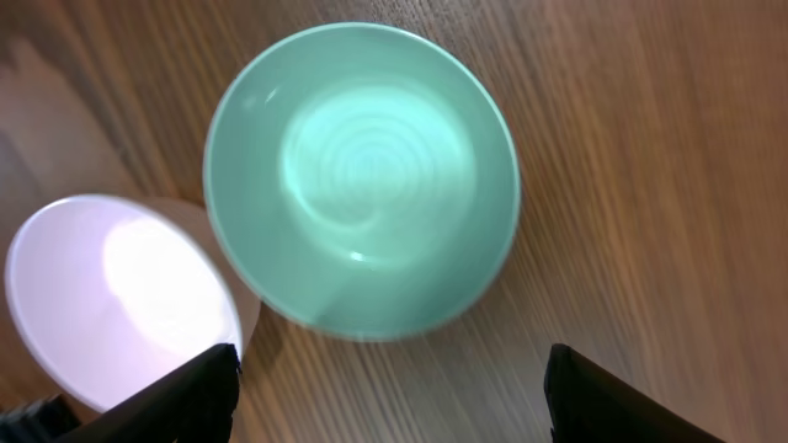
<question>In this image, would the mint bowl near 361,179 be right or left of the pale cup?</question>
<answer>Right</answer>
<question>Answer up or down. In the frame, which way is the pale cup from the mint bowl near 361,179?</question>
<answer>Down</answer>
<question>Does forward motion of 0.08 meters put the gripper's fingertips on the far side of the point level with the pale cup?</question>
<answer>Nope</answer>
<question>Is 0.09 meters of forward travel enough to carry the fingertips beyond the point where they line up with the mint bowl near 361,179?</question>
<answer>Nope</answer>
